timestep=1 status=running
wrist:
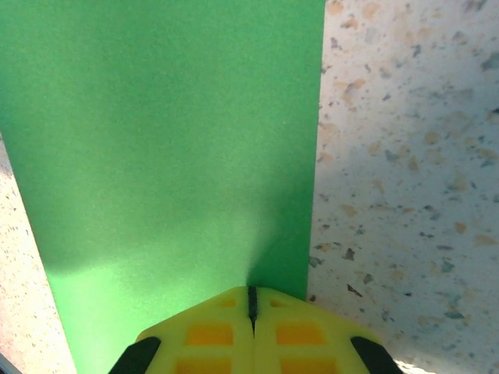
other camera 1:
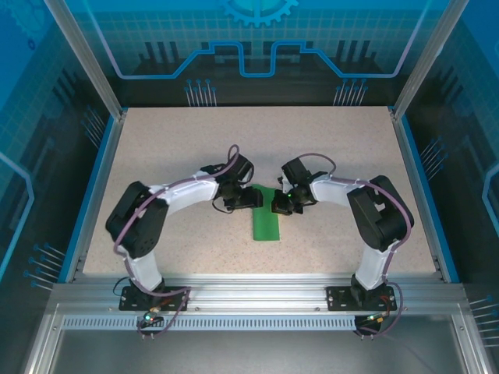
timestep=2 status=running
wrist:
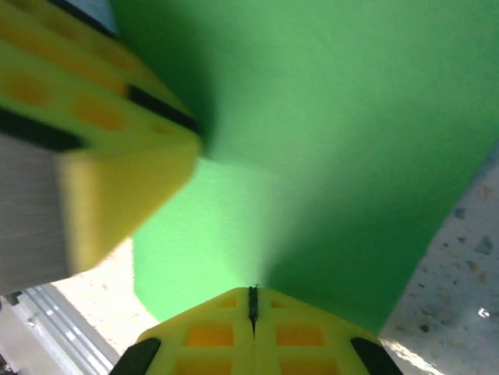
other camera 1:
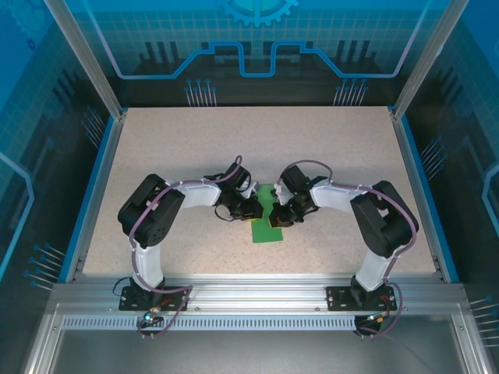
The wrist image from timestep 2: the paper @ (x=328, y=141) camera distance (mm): 68
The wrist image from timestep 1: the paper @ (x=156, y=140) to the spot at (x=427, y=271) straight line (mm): 76
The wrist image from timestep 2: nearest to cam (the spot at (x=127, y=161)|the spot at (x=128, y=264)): spot at (x=127, y=161)
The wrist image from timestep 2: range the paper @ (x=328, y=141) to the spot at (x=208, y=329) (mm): 51
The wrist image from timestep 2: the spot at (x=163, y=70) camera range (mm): 89
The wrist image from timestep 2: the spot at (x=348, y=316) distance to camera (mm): 83
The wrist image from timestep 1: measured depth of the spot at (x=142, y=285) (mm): 121
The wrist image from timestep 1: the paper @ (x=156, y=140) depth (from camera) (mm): 88
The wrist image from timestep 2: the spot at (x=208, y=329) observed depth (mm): 71
